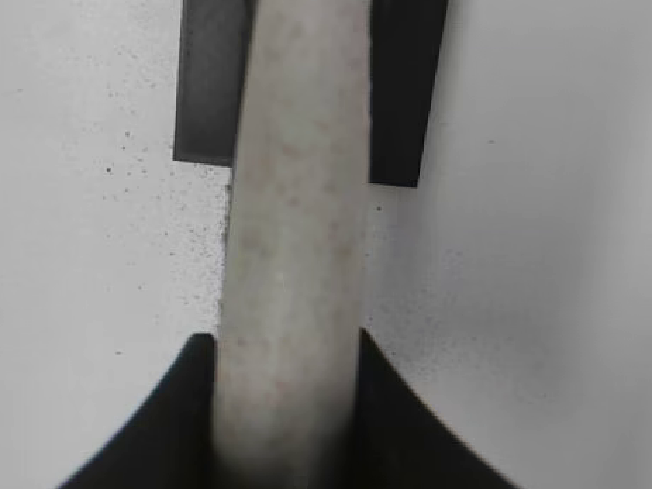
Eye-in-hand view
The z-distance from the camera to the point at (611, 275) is 9.1 inches.
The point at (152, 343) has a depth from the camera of 9.2 inches.
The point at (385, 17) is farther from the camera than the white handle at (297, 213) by 4.8 inches.
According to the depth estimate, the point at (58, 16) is 8.0 inches from the camera.
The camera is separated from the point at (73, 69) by 8.1 inches.
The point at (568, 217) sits 8.9 inches from the camera.
